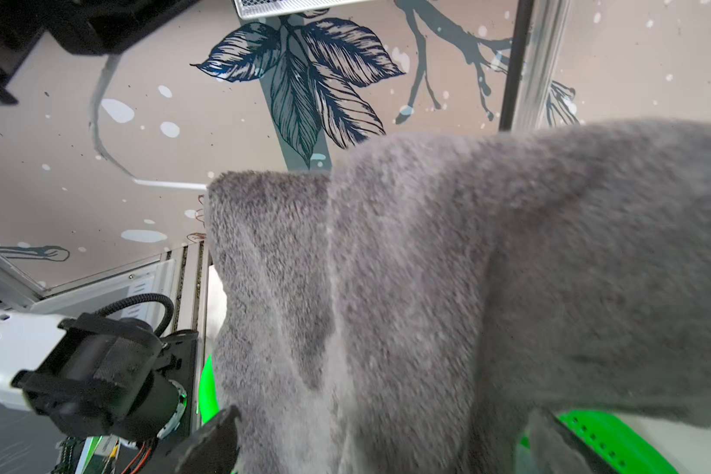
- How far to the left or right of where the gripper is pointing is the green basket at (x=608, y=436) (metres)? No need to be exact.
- Right by 0.17 meters.
